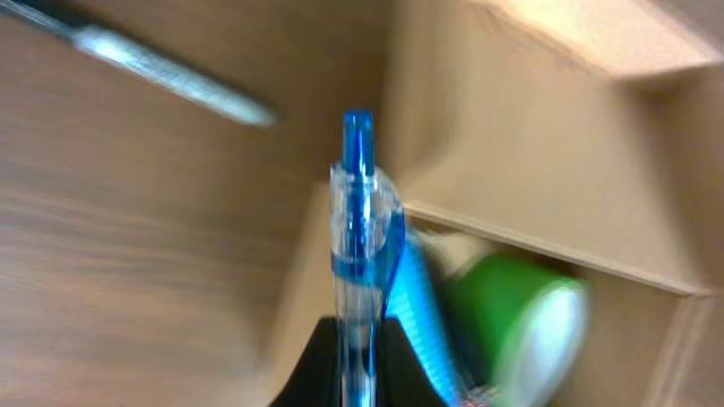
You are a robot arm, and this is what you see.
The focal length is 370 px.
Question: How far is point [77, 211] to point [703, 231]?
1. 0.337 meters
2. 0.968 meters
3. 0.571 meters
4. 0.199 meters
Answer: 1.

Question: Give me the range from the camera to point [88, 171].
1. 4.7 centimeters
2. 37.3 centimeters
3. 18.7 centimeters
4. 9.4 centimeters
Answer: 3.

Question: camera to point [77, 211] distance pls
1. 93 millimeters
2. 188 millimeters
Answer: 2.

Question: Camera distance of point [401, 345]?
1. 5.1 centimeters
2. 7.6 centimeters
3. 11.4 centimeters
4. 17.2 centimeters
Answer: 2.

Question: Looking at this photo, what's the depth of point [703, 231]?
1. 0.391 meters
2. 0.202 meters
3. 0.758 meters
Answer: 2.

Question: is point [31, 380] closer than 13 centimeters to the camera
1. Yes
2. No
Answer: 2.

